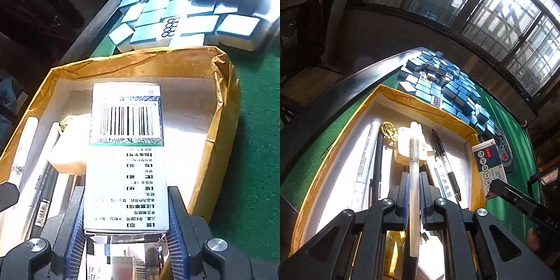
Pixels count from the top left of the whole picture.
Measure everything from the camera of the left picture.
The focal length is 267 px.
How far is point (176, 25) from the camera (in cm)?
29.1
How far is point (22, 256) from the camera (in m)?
0.072
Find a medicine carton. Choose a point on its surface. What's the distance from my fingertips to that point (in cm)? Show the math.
Where the fingertips would meet: at (125, 201), depth ≈ 12.9 cm
Medicine carton: at (126, 155), depth ≈ 11.7 cm
Ahead = object depth − fingertip depth = 11.7 − 12.9 = -1.2 cm
Right of the fingertips ≈ 0.1 cm
Down from the fingertips ≈ -2.4 cm
Straight-line distance = √(ahead² + right² + down²) = √((-1.2)² + 0.1² + (-2.4)²) = 2.7 cm
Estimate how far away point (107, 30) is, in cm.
41.4
